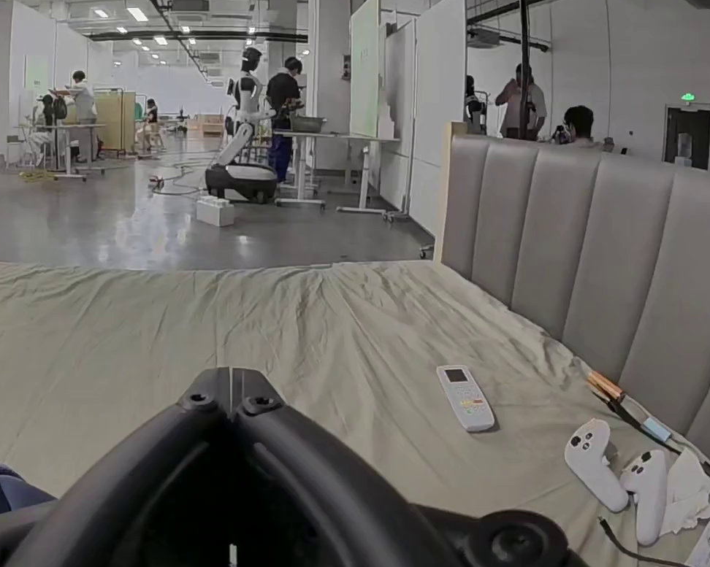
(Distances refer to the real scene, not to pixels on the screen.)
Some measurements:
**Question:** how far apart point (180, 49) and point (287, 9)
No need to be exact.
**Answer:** 2.1 metres

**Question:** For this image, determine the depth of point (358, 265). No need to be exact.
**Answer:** 1.1 metres

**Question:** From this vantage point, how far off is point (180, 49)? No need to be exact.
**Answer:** 5.8 metres

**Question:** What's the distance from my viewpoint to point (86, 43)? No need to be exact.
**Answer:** 5.2 metres

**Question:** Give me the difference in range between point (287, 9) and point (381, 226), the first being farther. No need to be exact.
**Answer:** 2.6 metres

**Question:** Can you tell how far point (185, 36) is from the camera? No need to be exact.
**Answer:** 5.7 metres

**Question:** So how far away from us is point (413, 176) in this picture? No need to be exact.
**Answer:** 3.5 metres

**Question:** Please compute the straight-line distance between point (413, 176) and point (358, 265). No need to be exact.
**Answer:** 2.6 metres

